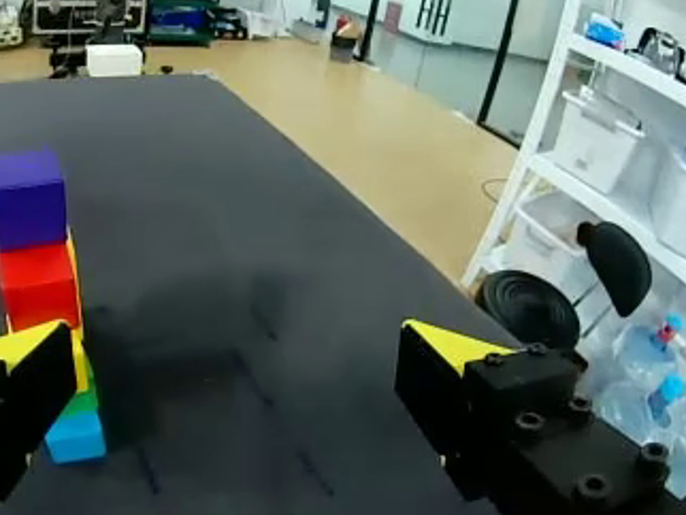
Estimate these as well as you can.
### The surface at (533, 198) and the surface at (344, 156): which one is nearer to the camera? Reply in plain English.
Of the surface at (533, 198) and the surface at (344, 156), the lower depth value goes to the surface at (533, 198).

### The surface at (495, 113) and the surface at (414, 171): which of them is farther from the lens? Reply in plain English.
Between the surface at (495, 113) and the surface at (414, 171), the more distant from the lens is the surface at (495, 113).

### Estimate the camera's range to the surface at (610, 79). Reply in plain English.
In this image, the depth of the surface at (610, 79) is roughly 4.8 ft.

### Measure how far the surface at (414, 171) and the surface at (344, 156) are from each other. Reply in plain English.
The distance of the surface at (414, 171) from the surface at (344, 156) is about 1.3 ft.

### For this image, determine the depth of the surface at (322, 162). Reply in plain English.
The z-distance from the camera to the surface at (322, 162) is 7.4 ft.

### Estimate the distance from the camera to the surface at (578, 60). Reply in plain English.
The surface at (578, 60) has a depth from the camera of 8.3 ft.

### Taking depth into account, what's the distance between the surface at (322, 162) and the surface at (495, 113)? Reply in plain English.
A string stretched from the surface at (322, 162) to the surface at (495, 113) would measure 5.6 ft.

